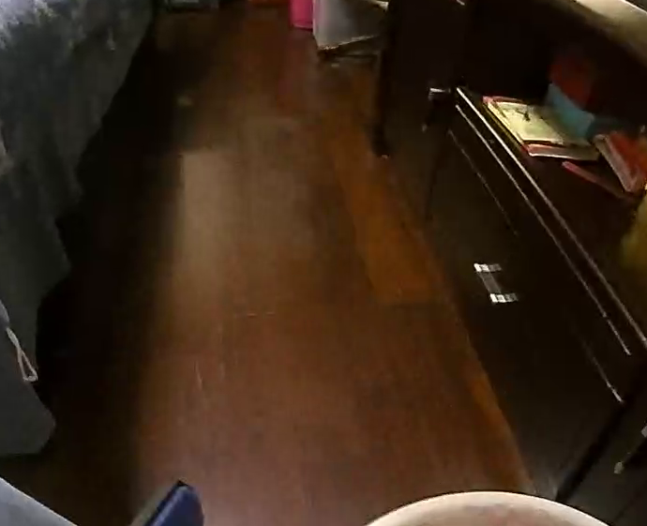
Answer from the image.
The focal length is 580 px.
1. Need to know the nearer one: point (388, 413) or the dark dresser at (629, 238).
When point (388, 413) and the dark dresser at (629, 238) are compared by distance to the camera, the closer is the dark dresser at (629, 238).
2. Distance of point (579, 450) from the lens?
Point (579, 450) appears at a camera distance of 0.589 meters.
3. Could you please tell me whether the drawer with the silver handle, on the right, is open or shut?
It looks shut
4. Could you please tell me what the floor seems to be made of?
Brown wood or wood-look planks
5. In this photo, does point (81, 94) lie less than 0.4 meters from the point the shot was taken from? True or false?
False
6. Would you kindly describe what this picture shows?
A dim room with a shiny brown floor running between grey fabric on the left and a dark piece of furniture with a metal handle and some colourful items on the right.
